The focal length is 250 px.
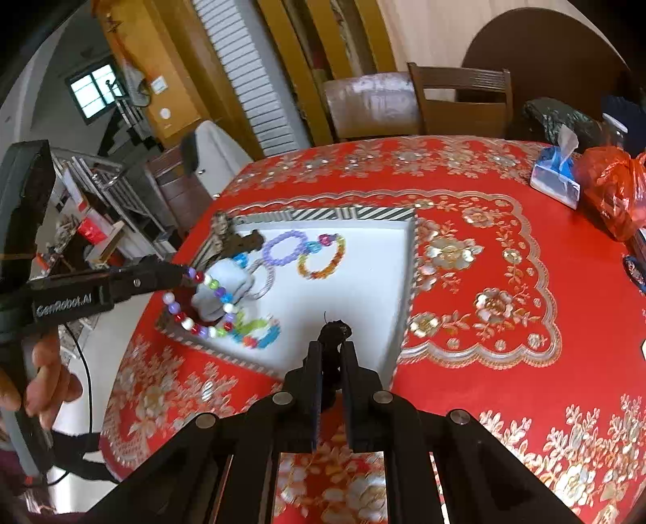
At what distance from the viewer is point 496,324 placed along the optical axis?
0.211m

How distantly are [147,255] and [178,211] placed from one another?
1697 mm

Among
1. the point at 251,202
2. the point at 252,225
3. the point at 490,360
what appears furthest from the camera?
the point at 251,202

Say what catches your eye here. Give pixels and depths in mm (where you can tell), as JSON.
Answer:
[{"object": "tissue pack", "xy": [555, 177]}, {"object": "black scrunchie", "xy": [333, 329], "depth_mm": 131}, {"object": "red bag", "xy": [614, 190]}]

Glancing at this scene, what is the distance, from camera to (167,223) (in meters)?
2.024

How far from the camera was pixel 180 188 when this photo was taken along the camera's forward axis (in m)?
0.886

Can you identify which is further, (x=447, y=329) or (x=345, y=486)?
(x=447, y=329)

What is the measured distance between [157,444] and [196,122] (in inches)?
48.77

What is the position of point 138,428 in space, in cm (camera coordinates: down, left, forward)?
(21.1, 27.8, 24.4)

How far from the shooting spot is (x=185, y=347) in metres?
0.307

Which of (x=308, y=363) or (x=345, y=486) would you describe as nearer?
(x=308, y=363)

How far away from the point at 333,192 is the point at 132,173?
10.084ft

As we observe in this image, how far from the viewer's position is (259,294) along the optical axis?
0.319 metres

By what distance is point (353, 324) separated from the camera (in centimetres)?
25.9

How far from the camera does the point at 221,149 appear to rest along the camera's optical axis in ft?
2.538

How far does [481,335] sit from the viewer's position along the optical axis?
0.692ft

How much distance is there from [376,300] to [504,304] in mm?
146

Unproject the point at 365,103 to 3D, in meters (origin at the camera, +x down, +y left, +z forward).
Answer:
(-0.704, -0.153, 0.761)
